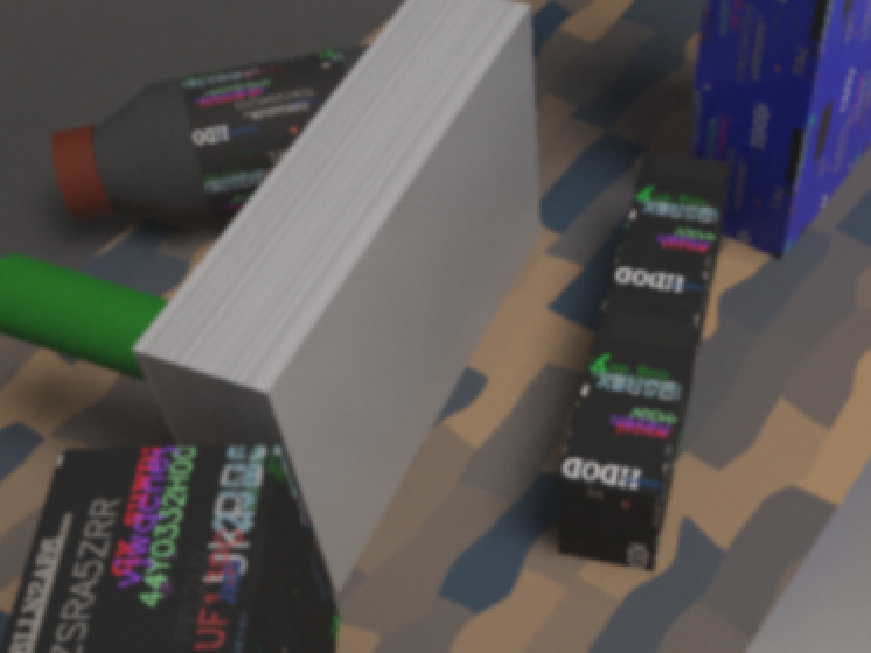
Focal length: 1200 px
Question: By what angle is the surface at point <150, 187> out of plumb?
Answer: 13 degrees

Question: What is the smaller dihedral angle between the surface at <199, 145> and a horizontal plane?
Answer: 47 degrees

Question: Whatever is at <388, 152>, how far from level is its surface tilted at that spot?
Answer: 0 degrees

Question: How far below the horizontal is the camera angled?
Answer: 49 degrees

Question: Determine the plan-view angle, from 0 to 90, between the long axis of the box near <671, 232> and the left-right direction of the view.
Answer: 73 degrees

